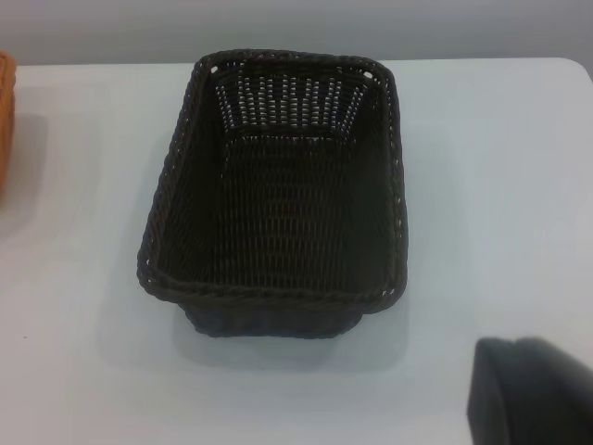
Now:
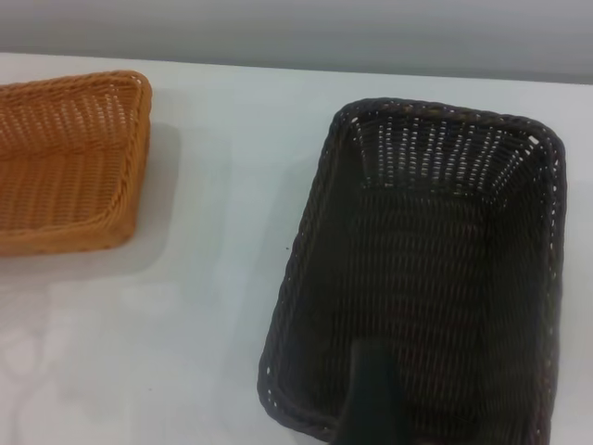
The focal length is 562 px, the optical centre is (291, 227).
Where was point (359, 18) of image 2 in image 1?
[214, 15]
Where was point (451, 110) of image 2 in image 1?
[296, 56]
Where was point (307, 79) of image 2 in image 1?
[171, 67]
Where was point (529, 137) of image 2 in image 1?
[364, 73]
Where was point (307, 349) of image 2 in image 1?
[187, 257]
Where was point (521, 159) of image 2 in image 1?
[361, 95]
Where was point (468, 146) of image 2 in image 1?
[317, 88]
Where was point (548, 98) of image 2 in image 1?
hidden
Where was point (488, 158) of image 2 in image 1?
[336, 99]
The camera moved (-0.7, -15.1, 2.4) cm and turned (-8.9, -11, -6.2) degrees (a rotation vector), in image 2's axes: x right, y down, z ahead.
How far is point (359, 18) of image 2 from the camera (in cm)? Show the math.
In image 1: (214, 15)
Lens distortion: small
Corrected for the turn = (214, 15) rotated by (8.9, 11, 6.2) degrees = (351, -93)
Shift in y = -93 − 18 = -111 px
Pixels from centre = -93 − 227 = -320 px
Depth = (focal length × move down − pixels from centre × move ahead) ÷ shift = (562 × (-15.1) − (-320) × 2.4) ÷ (-111) = (-8486.2 − (-768)) ÷ (-111) = -7718.2 ÷ (-111) = 69.5 cm
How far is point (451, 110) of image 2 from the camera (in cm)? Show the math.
In image 1: (296, 56)
Lens distortion: small
Corrected for the turn = (296, 56) rotated by (8.9, 11, 6.2) degrees = (435, -43)
Shift in y = -43 − 110 = -153 px
Pixels from centre = -43 − 227 = -270 px
Depth = (focal length × move down − pixels from centre × move ahead) ÷ shift = (562 × (-15.1) − (-270) × 2.4) ÷ (-153) = (-8486.2 − (-648)) ÷ (-153) = -7838.2 ÷ (-153) = 51.2 cm
